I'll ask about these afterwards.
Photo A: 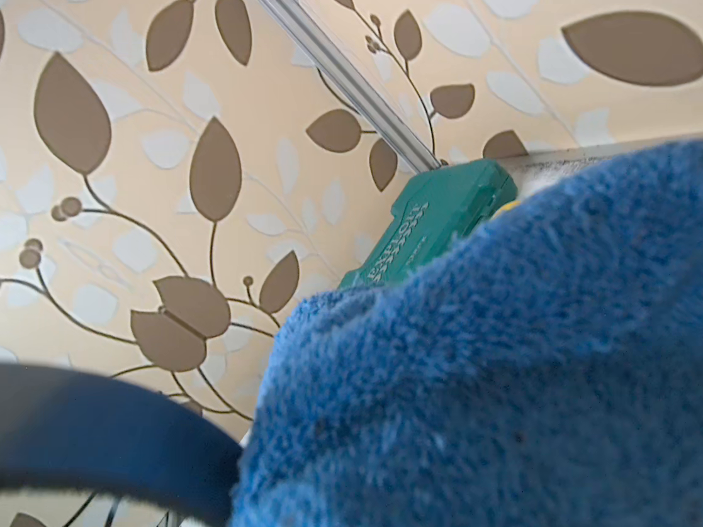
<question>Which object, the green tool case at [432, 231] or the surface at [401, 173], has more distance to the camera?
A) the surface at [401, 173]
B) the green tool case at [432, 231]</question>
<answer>A) the surface at [401, 173]</answer>
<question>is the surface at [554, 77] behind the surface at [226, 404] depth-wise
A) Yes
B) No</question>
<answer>B) No</answer>
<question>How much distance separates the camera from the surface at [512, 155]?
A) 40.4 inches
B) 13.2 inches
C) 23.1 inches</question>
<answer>C) 23.1 inches</answer>
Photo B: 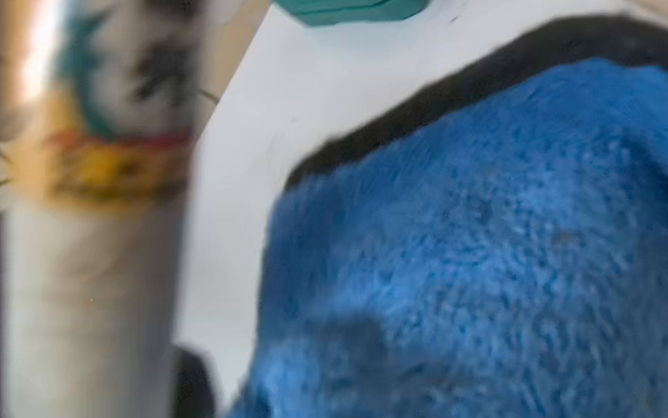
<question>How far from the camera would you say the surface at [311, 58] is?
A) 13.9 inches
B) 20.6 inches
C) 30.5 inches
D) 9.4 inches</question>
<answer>B) 20.6 inches</answer>
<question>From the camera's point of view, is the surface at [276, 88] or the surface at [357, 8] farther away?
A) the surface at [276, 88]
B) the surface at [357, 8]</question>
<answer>A) the surface at [276, 88]</answer>
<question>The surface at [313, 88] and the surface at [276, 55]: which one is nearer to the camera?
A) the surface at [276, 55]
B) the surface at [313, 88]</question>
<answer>B) the surface at [313, 88]</answer>
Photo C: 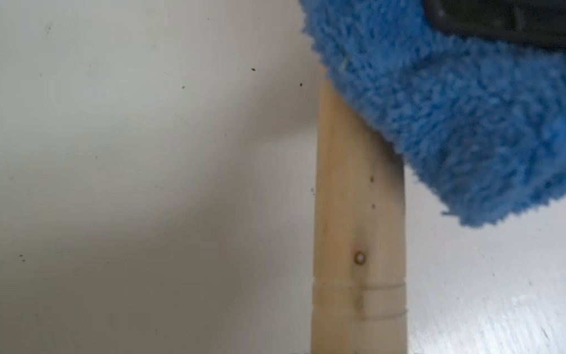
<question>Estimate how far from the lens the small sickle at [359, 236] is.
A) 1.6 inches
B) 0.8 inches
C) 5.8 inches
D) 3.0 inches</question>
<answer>D) 3.0 inches</answer>
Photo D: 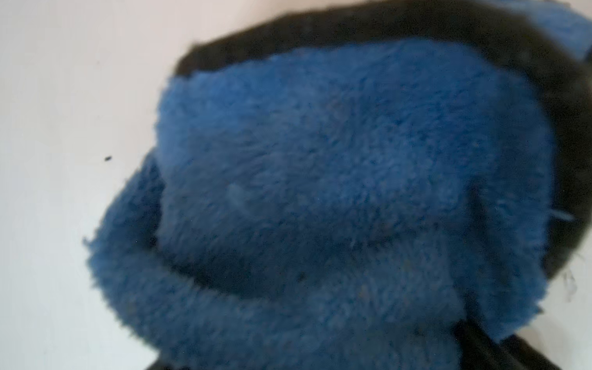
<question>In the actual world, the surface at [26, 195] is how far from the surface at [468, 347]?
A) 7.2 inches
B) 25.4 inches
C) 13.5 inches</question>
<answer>A) 7.2 inches</answer>
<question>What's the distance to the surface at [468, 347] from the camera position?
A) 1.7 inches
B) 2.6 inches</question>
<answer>B) 2.6 inches</answer>
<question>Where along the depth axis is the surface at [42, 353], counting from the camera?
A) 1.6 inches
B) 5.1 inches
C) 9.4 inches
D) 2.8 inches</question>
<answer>B) 5.1 inches</answer>
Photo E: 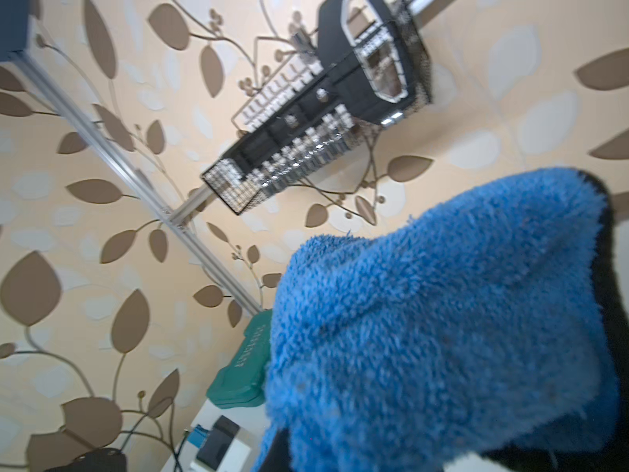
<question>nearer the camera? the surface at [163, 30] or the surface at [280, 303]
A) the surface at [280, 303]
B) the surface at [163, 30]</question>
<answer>A) the surface at [280, 303]</answer>
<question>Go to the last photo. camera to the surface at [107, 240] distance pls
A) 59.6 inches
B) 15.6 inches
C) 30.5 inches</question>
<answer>C) 30.5 inches</answer>
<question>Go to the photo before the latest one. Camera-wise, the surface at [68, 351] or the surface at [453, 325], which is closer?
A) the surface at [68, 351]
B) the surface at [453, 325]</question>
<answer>B) the surface at [453, 325]</answer>
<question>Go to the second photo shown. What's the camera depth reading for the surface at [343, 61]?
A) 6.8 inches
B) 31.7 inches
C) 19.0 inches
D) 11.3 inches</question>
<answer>C) 19.0 inches</answer>
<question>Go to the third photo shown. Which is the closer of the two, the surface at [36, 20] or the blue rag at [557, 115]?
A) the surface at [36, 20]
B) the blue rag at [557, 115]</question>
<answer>B) the blue rag at [557, 115]</answer>
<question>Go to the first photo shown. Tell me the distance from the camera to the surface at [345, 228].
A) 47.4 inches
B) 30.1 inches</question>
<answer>B) 30.1 inches</answer>
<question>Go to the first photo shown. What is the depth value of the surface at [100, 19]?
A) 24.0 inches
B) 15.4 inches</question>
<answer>A) 24.0 inches</answer>
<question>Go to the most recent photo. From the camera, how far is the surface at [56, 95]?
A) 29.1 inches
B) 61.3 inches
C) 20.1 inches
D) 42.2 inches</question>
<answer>A) 29.1 inches</answer>
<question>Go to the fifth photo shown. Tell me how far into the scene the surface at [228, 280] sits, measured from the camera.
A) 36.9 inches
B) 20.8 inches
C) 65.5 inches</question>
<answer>A) 36.9 inches</answer>
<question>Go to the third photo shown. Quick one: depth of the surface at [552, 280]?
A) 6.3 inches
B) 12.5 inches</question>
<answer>A) 6.3 inches</answer>
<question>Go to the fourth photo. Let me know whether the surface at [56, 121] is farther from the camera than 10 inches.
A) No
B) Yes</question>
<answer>A) No</answer>
